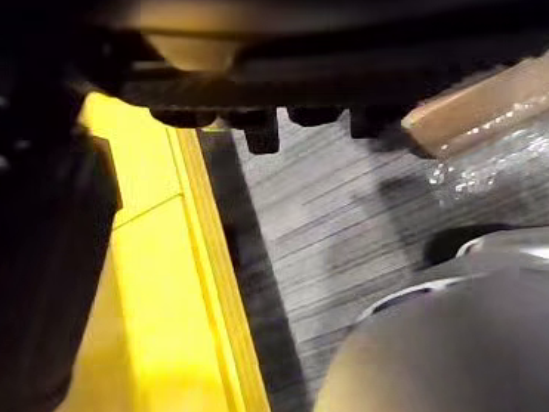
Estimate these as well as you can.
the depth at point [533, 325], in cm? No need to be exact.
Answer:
It's about 11 cm away.
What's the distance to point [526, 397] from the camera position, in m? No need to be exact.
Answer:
0.10 m, roughly.
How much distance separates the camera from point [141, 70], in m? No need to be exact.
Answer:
Estimated at 0.06 m.
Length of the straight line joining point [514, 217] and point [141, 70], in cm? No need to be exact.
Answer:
Around 62 cm.
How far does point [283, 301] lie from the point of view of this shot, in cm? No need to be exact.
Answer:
73 cm, roughly.
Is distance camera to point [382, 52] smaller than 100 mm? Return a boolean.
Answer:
True
